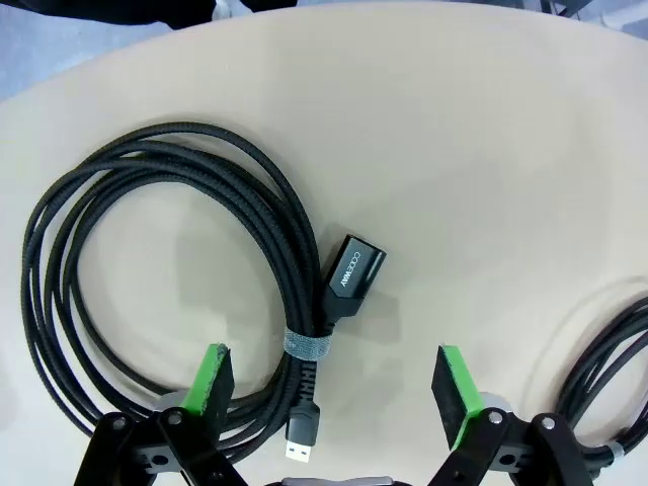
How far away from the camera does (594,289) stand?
0.523 ft

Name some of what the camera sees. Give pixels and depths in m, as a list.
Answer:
- grey strap (304, 344): 0.143 m

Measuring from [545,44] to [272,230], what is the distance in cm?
14.9

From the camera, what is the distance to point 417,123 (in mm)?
138

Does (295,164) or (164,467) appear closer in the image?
(164,467)

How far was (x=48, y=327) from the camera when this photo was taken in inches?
5.68

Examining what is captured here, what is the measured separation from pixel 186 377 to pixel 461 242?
14.7cm

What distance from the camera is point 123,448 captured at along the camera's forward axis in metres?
0.074

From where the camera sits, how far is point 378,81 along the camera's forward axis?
0.437ft

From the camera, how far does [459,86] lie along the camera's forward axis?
0.438 ft

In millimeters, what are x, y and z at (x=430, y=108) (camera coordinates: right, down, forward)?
(43, -58, 136)

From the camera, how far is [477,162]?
142 millimetres

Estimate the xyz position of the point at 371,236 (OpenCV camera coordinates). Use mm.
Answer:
(19, -6, 150)

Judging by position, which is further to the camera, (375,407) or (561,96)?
(375,407)

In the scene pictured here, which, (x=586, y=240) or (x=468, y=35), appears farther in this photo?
(x=586, y=240)

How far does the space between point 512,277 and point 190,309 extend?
0.494 feet

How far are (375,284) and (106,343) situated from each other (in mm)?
140

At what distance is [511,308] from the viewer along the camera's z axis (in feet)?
0.527
